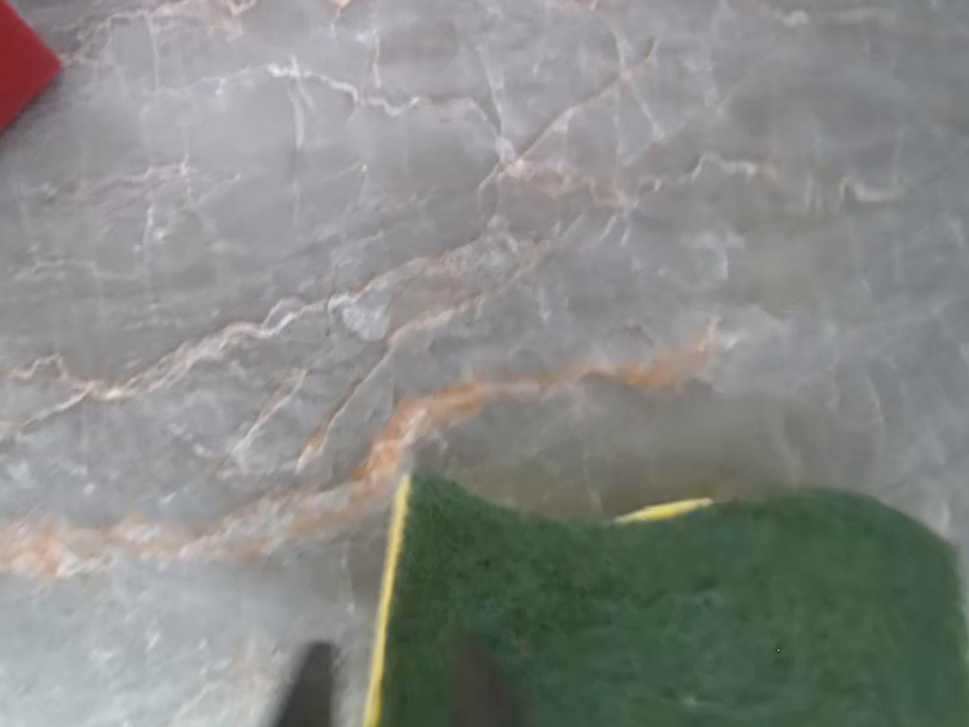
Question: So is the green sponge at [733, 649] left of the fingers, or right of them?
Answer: Right.

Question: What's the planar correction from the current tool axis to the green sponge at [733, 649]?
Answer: Right 0.074 meters; down 0.041 meters.

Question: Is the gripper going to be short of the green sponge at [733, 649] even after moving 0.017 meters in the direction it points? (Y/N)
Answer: Y.

